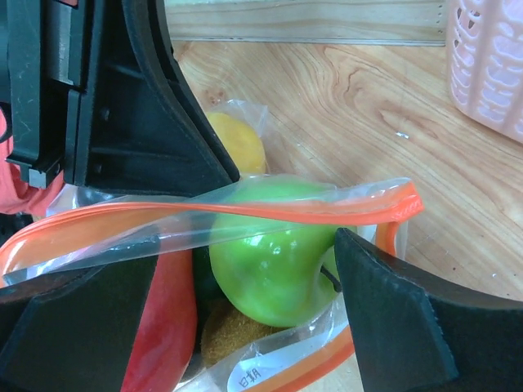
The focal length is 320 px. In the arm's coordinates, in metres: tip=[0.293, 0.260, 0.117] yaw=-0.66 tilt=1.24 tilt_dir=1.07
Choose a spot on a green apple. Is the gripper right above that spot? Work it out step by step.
Green apple: at (267, 273)
Where the gripper would land: (245, 235)
Error right in the image ≈ 0.007 m
Error up in the image ≈ -0.017 m
Image right, in the arm's axes = (cos(yaw), sin(yaw)) = (cos(-0.66), sin(-0.66)) = (0.790, -0.613)
Image up, in the arm's axes = (-sin(yaw), cos(yaw)) = (0.613, 0.790)
Move = error right × image right + error up × image up = 0.007 × (0.790, -0.613) + (-0.017) × (0.613, 0.790) = (-0.005, -0.018) m
Target = tip + move = (0.293, 0.260) + (-0.005, -0.018) = (0.288, 0.242) m
Distance to move = √((-0.005)² + (-0.018)²) = 0.019 m
Lined up (within 0.02 m)? 0.019 < 0.02, so yes
